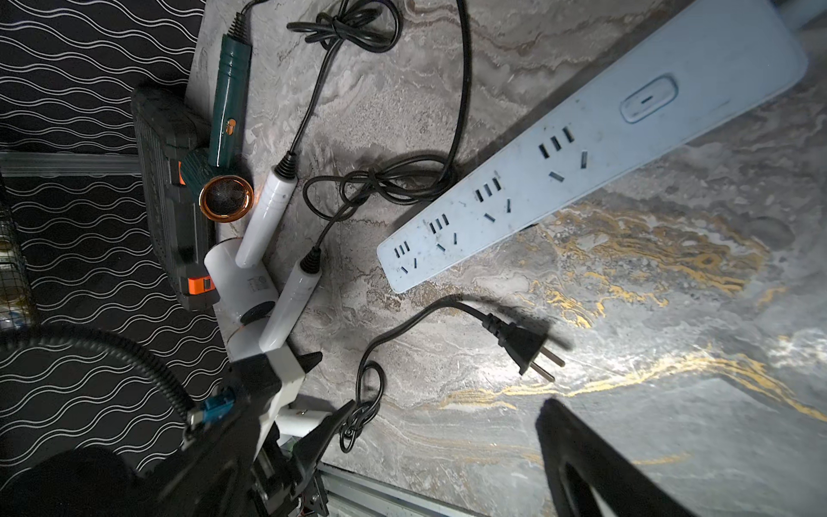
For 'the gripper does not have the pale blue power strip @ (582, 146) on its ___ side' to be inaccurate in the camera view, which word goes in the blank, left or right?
right
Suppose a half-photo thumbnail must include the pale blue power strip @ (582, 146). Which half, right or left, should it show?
right
